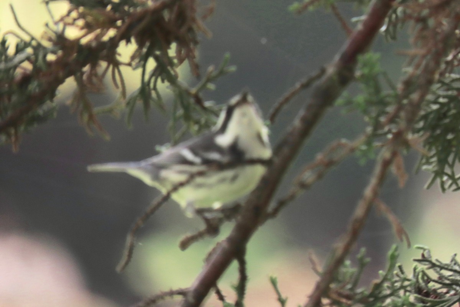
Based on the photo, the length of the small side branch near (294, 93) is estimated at 4.4 centimeters.
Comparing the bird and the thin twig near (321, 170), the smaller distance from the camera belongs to the thin twig.
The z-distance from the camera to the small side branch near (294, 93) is 44.3 centimeters.
